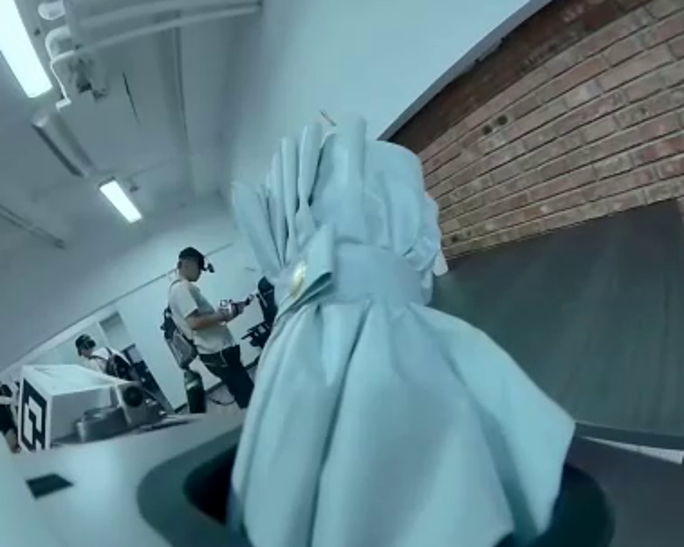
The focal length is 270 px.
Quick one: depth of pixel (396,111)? 3.4 ft.
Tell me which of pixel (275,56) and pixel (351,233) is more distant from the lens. Pixel (275,56).
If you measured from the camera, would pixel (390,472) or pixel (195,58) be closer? Pixel (390,472).
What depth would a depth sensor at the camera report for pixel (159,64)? 6.1 ft.
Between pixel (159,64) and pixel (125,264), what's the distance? 10.7 ft.
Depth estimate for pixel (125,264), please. 12.9 ft.
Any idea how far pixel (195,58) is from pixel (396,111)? 7.3 ft.
